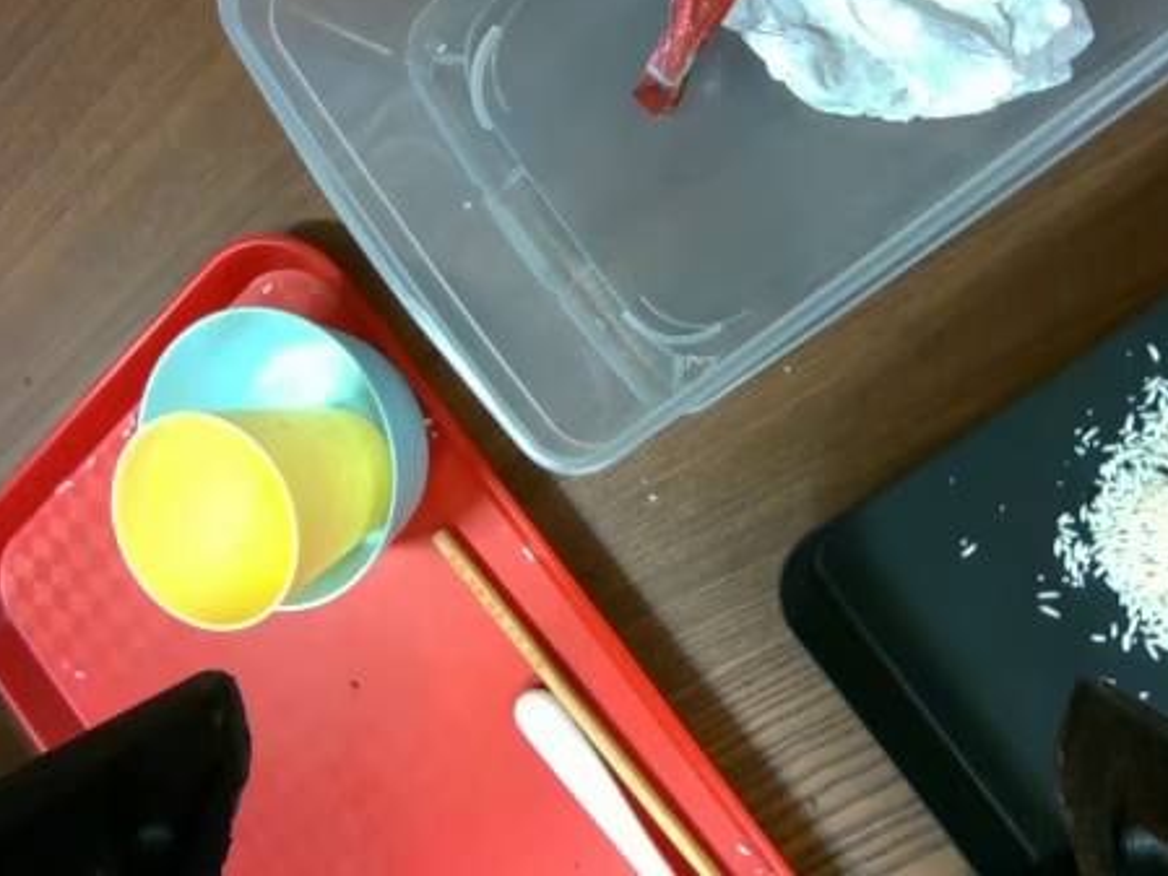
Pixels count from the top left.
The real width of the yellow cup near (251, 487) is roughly 9 centimetres.
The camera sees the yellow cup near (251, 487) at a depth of 30 centimetres.
